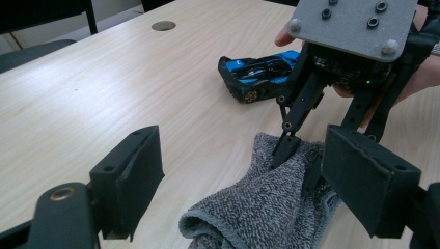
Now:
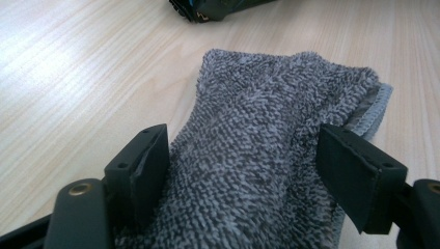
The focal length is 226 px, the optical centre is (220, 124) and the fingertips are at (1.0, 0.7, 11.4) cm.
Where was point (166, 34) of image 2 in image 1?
[222, 108]
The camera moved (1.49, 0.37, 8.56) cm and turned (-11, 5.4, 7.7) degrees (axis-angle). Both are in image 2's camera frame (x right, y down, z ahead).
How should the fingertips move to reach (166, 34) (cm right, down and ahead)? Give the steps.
In image 1: (222, 108)
Lens distortion: small
Corrected for the turn = (222, 108) rotated by (11, -5.4, -7.7) degrees = (195, 65)
Shift in y = 65 - 34 = 31 px
Pixels from centre = 65 - 124 = -59 px
Depth = (focal length * move down - pixels from centre * move ahead) / shift = (226 * 0.37 - (-59) * 8.56) / 31 = (83.62 - (-505.04)) / 31 = 588.66 / 31 = 19.0 cm
Right of the camera = (x - centre x) * depth / focal length = (166 - 220) * 19.0 / 226 = -4.5 cm
Down from the camera = (y - centre y) * depth / focal length = (34 - 124) * 19.0 / 226 = -7.6 cm
From the fingertips = (right, down, depth) - fingertips = (-4.5, -7.6, 19.0) - (1.0, 0.7, 11.4) = (-5.5, -8.3, 7.6) cm
Between the fingers? no
